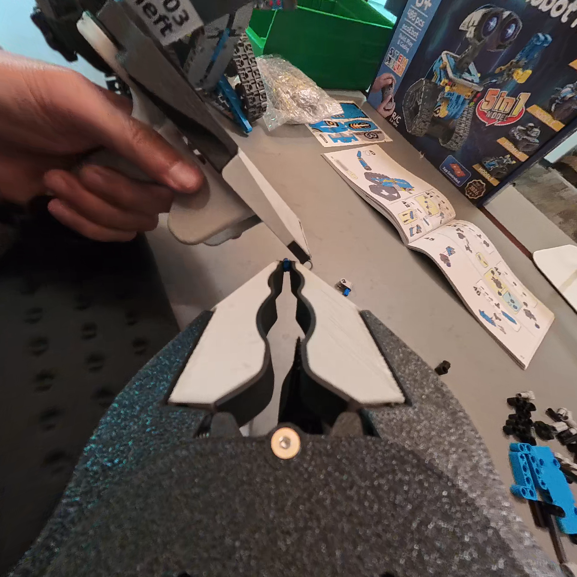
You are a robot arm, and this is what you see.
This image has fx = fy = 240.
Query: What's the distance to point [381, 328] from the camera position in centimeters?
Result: 8.7 cm
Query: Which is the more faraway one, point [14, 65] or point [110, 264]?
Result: point [110, 264]
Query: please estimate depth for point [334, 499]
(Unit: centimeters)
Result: 4.3 cm
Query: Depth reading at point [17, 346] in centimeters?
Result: 13.9 cm
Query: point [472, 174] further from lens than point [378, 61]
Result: no
